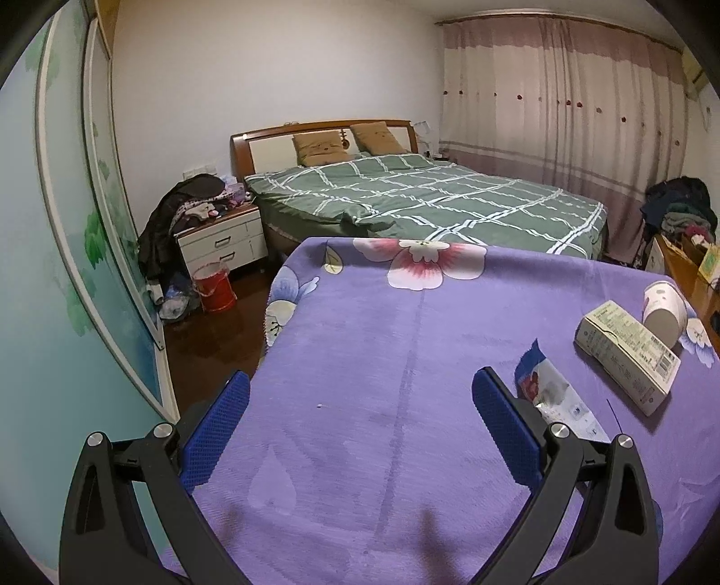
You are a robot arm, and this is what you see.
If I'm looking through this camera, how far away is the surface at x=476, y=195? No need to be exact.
1.3 metres

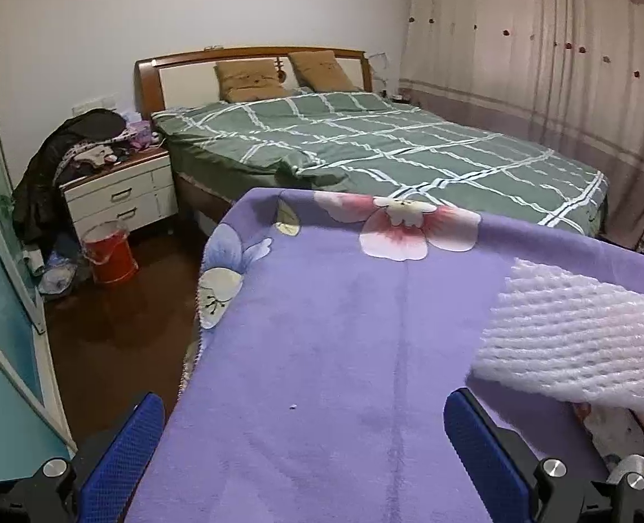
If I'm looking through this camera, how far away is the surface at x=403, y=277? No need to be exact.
0.3 metres

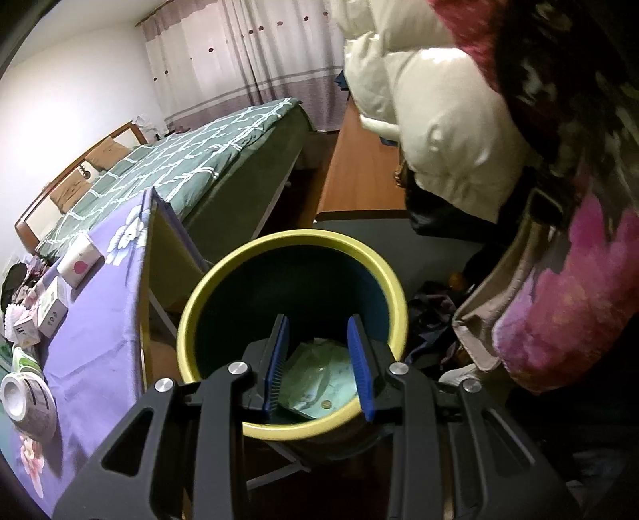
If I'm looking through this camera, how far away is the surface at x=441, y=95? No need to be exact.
0.1 metres

